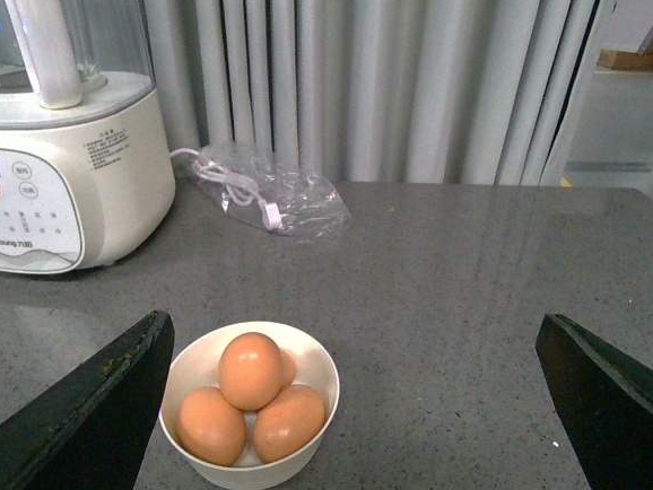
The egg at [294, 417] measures 3.3 centimeters across.
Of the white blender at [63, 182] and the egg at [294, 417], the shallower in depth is the egg.
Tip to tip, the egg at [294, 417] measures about 5.3 centimeters.
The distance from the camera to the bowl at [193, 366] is 32.3 centimeters.
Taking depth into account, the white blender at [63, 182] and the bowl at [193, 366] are 20.4 centimeters apart.
